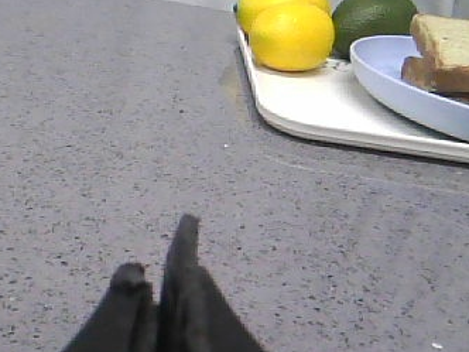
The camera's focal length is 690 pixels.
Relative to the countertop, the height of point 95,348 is 95 mm.
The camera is 156 mm above the countertop.
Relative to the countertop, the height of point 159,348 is 82 mm.
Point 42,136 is 0 mm above the countertop.
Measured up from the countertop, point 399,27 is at 41 mm.
